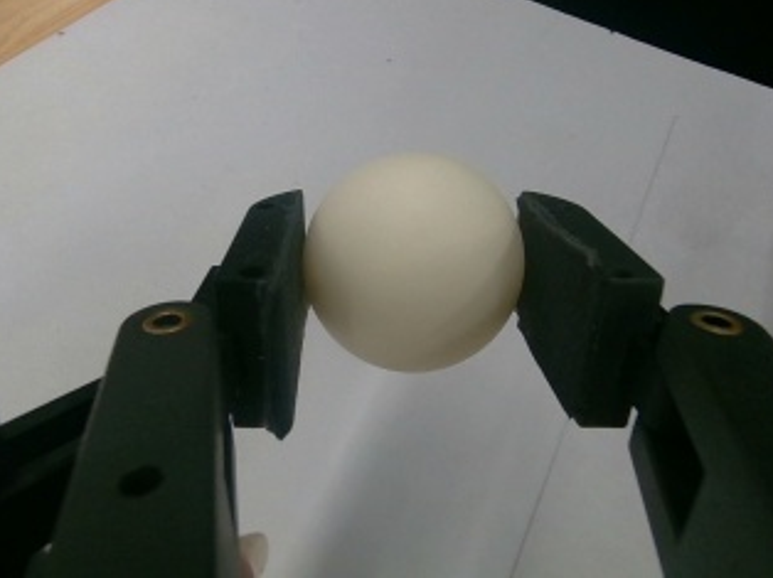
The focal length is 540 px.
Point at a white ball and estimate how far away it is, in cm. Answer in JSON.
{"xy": [414, 254], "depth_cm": 8.2}
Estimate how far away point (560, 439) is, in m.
0.182
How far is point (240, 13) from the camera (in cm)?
30.1
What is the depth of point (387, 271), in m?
0.083
